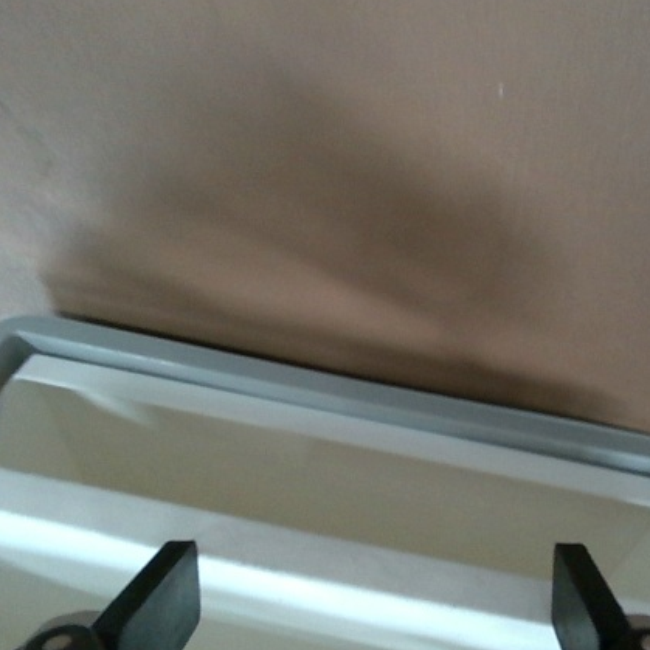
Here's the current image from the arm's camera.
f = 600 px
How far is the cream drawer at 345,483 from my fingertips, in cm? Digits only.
7
